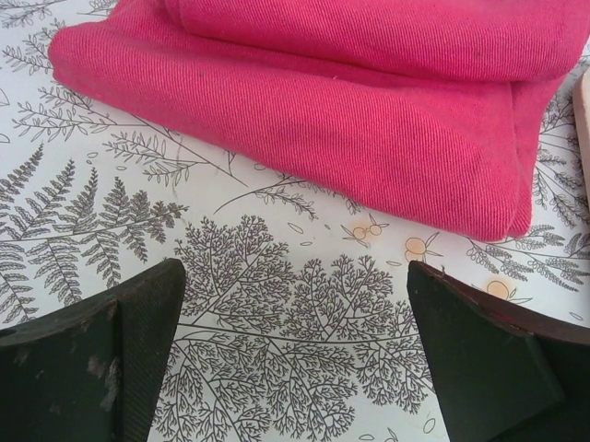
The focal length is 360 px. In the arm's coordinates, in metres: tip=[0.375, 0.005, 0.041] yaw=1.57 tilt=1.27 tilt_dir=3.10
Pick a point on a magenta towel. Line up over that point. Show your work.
Magenta towel: at (404, 105)
Spot straight below the gripper: (287, 282)
Offset right in the image ≈ 0.053 m
Offset up in the image ≈ 0.082 m
Image right, in the arm's axes = (cos(yaw), sin(yaw)) = (cos(1.57), sin(1.57)) = (0.001, 1.000)
Image up, in the arm's axes = (-sin(yaw), cos(yaw)) = (-1.000, 0.001)
Move = offset right × image right + offset up × image up = 0.053 × (0.001, 1.000) + 0.082 × (-1.000, 0.001) = (-0.082, 0.053) m
Goal = tip + move = (0.375, 0.005) + (-0.082, 0.053) = (0.293, 0.058) m
Distance to move = √((-0.082)² + 0.053²) = 0.098 m
Lined up to begin with (within 0.02 m)? 0.098 ≥ 0.02, so no
